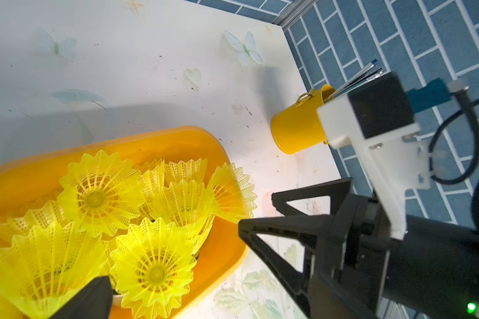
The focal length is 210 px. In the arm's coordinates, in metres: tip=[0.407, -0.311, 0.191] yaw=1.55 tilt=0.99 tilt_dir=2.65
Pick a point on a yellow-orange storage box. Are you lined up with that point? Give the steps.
Yellow-orange storage box: pixel (12, 172)
Going straight down, the gripper lands at: (135, 263)
Offset right in the image ≈ -0.095 m
Offset up in the image ≈ 0.061 m
Image right, in the arm's axes = (cos(yaw), sin(yaw)) = (cos(1.55), sin(1.55)) = (0.021, 1.000)
Image up, in the arm's axes = (-sin(yaw), cos(yaw)) = (-1.000, 0.021)
Move = offset right × image right + offset up × image up = -0.095 × (0.021, 1.000) + 0.061 × (-1.000, 0.021) = (-0.063, -0.094) m
New position = tip + move = (0.407, -0.311) + (-0.063, -0.094) = (0.344, -0.405) m
Length of the move = √((-0.063)² + (-0.094)²) = 0.113 m
Lined up (within 0.02 m)? 0.113 ≥ 0.02, so no
